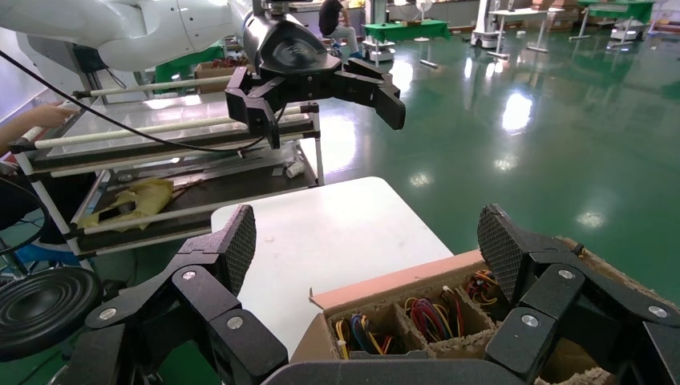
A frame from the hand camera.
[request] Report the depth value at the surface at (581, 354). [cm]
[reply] 42.2
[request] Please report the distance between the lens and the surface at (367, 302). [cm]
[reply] 44.5
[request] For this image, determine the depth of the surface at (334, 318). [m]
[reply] 0.424
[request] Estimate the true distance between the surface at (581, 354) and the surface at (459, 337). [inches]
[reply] 5.7
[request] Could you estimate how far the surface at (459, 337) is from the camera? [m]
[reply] 0.447
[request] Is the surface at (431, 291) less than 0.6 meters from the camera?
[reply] Yes.
